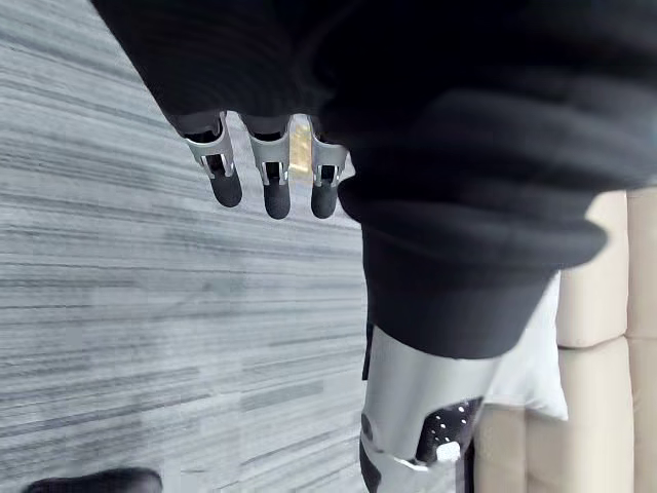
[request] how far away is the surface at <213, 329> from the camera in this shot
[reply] Maybe 0.563m.
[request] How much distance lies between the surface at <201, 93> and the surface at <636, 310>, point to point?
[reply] Approximately 1.473m.
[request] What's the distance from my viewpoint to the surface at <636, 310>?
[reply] Close to 1.066m.
